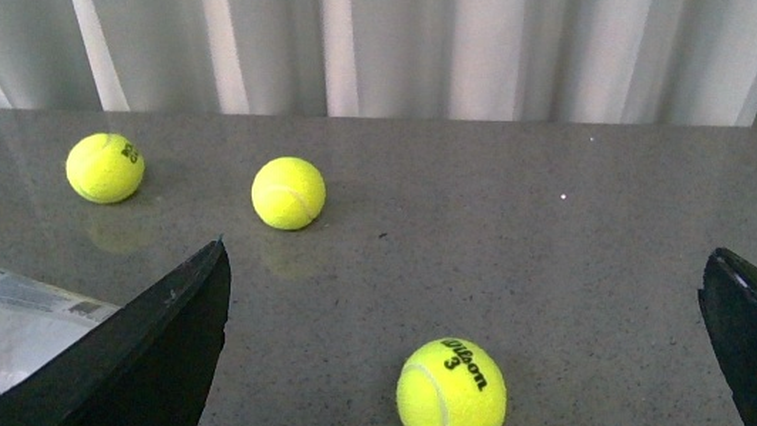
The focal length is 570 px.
Along the gripper's axis, how far is the tennis ball located at (453, 396) ahead of the jaws, in cm? Use a full sentence. -> Along the gripper's pointing direction, the tennis ball located at (453, 396) lies ahead of the fingertips by 13.0 centimeters.
Looking at the wrist camera feed, what's the up/down separation between the tennis ball located at (453, 396) and the gripper's pointing line, in cm? Use a full sentence. -> In tool coordinates, the vertical delta from the gripper's pointing axis to the tennis ball located at (453, 396) is 22.4 centimeters down.
